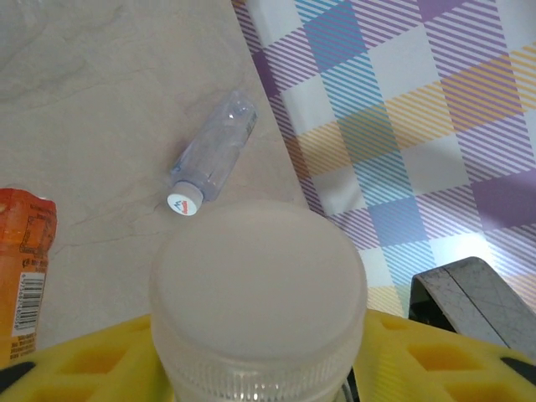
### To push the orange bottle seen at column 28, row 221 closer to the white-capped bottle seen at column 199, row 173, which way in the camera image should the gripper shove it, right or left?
Right

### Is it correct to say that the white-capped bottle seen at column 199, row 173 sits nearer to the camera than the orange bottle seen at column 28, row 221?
No

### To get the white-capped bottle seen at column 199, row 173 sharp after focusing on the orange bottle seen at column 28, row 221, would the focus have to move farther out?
Yes

